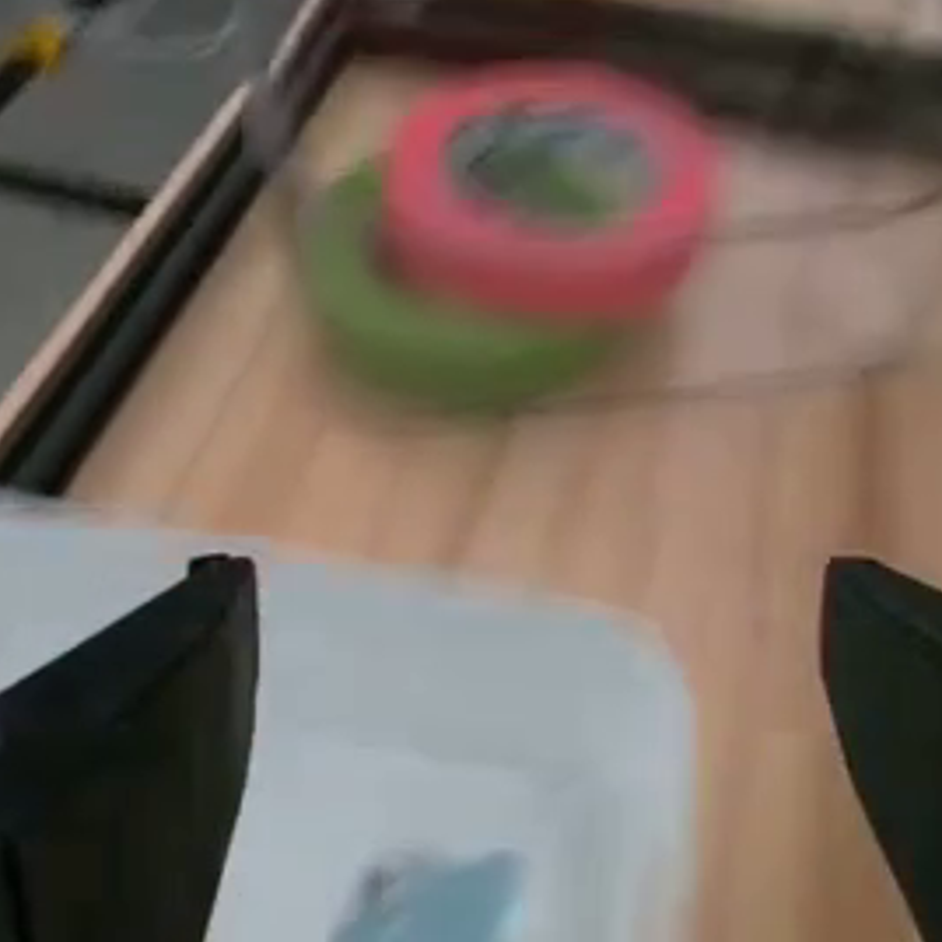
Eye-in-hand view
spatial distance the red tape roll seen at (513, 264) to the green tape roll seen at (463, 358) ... 4 centimeters
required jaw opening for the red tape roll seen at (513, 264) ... 12 centimeters
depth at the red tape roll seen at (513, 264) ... 38 centimeters
